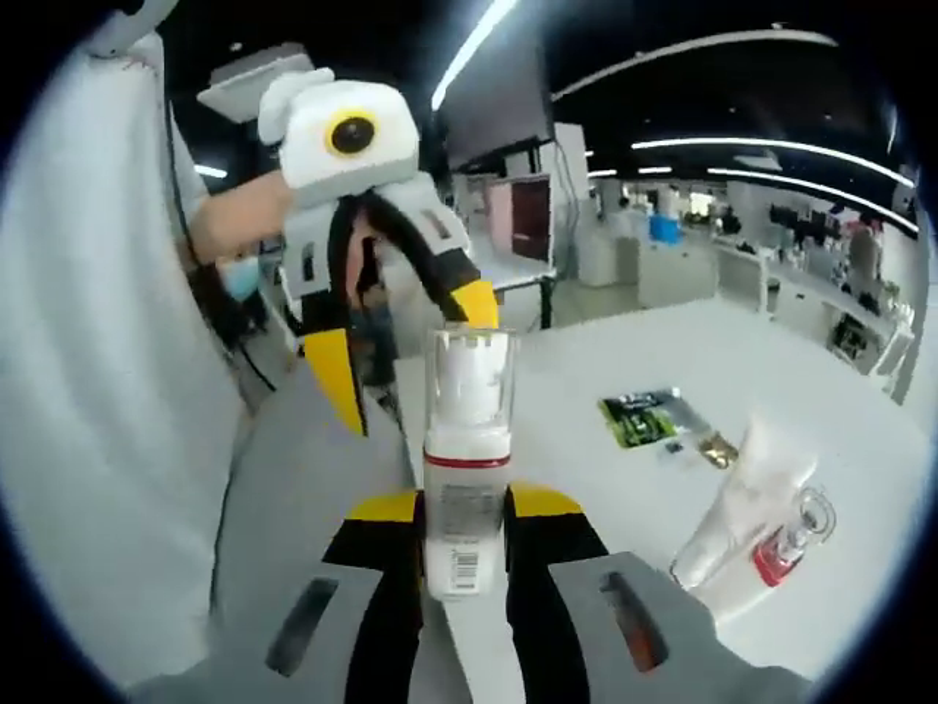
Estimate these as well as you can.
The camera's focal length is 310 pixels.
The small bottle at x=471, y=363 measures 2.7 cm across.
